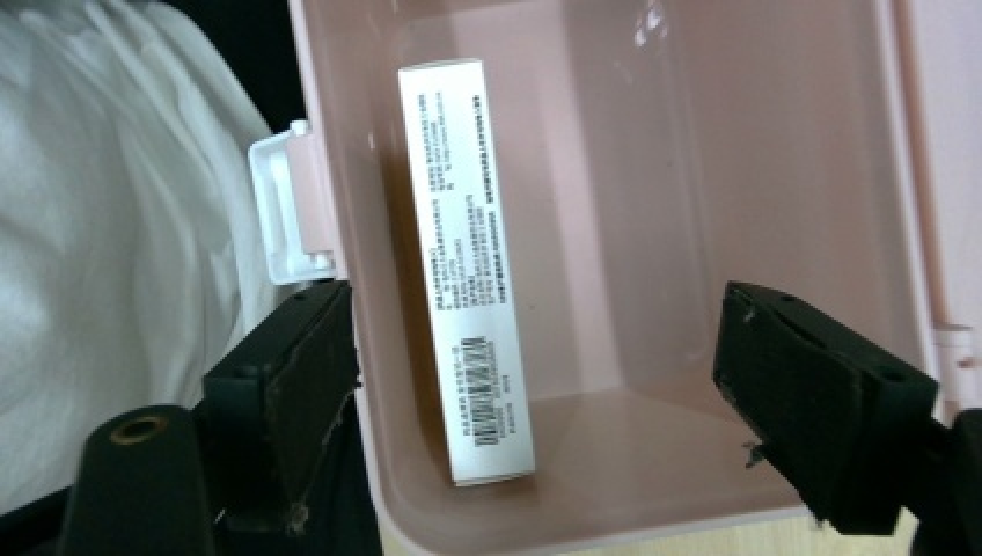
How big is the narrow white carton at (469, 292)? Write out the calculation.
True span ≈ 14.1 cm
Edge pixels: (439, 63), (495, 481)
Apparent span = √((495 - 439)² + (481 - 63)²) = 422 px
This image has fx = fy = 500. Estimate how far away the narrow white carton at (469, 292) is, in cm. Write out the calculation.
Distance from the camera = focal length · true span / apparent span = 500 · 14.1 / 422 = 16.7 cm
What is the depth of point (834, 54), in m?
0.149
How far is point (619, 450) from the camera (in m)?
0.189
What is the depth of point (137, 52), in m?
0.281
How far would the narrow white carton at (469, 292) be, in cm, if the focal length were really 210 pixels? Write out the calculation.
Distance from the camera = focal length · true span / apparent span = 210 · 14.1 / 422 = 7.0 cm
